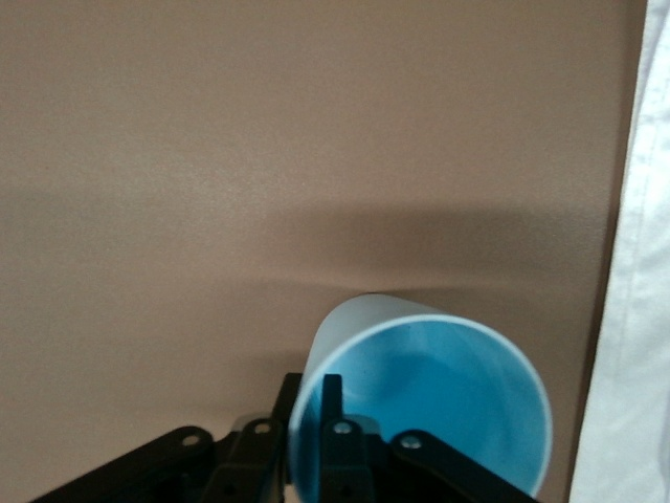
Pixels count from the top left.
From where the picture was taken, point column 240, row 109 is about 19.0 centimetres away.
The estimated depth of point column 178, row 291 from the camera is 19.9 centimetres.
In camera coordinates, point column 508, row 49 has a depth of 18.3 centimetres.
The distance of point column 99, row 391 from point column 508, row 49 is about 25.8 centimetres.
